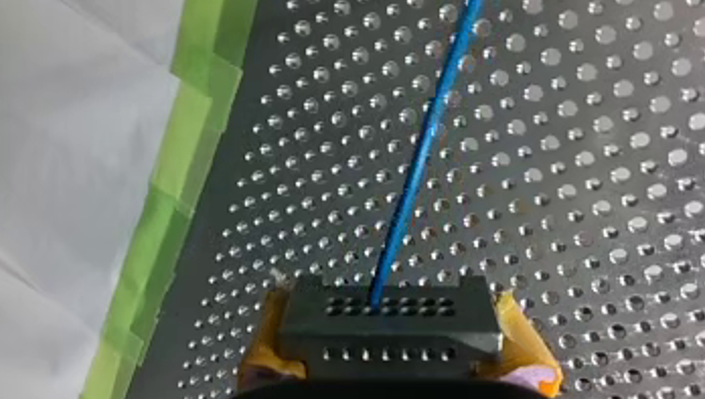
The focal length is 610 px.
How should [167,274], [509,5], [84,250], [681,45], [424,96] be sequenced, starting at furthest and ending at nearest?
[84,250] > [167,274] > [424,96] > [509,5] > [681,45]

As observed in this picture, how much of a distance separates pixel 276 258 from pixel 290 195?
0.158 feet

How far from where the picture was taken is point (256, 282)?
432 mm

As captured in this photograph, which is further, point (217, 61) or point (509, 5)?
point (217, 61)

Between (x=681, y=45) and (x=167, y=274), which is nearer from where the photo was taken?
(x=681, y=45)

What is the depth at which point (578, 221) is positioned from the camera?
333 mm

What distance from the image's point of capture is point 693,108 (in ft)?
0.980

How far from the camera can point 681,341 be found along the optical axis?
328mm

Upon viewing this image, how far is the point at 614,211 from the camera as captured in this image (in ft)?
1.064

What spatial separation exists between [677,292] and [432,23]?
198mm

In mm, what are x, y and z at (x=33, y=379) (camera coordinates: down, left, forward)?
(163, 288, 561)

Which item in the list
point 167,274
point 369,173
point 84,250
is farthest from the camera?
point 84,250

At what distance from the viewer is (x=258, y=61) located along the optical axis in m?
0.390

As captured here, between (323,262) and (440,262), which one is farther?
(323,262)

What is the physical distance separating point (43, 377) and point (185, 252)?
0.220 m

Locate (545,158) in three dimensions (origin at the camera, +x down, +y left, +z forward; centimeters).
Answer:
(-2.2, -10.7, 33.3)

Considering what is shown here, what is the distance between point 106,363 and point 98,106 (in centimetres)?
21.3

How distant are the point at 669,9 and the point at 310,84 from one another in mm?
199

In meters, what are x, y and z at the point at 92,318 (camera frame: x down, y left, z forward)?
(0.099, 0.214, 0.510)

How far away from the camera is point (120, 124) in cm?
45.0

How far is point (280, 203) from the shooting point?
0.408m

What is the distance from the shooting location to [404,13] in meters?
0.346
